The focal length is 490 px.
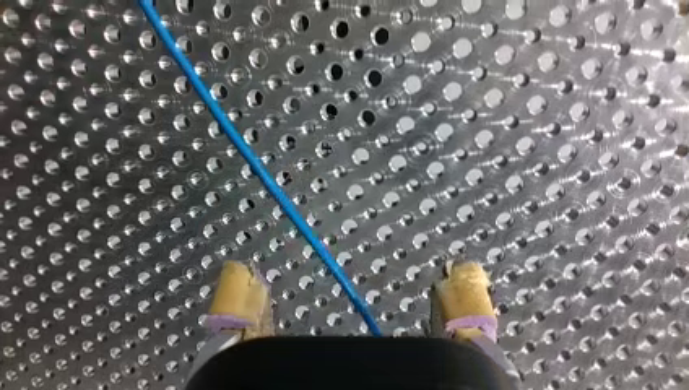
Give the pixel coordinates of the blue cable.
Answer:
[262, 173]

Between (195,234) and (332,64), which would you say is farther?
(195,234)

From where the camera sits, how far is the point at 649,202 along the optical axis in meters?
0.24

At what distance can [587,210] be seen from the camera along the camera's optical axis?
246 millimetres

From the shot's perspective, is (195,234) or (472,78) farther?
(195,234)

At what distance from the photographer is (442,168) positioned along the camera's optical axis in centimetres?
25.3

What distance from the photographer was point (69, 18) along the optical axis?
260 millimetres

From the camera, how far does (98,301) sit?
31.3 centimetres

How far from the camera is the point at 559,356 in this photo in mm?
273

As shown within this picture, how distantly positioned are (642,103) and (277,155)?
7.08 inches

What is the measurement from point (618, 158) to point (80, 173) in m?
0.29

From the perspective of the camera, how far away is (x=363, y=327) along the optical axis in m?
0.29

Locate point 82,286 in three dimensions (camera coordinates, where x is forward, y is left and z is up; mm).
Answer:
(311, 168, -49)

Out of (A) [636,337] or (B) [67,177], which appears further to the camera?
(B) [67,177]

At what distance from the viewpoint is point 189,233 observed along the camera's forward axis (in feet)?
0.94

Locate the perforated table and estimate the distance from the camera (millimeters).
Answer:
[527,122], 238 millimeters

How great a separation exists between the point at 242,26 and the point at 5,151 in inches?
6.56

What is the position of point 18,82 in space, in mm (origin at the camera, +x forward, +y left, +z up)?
(275, 184, 71)

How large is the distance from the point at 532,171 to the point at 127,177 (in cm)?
22.2
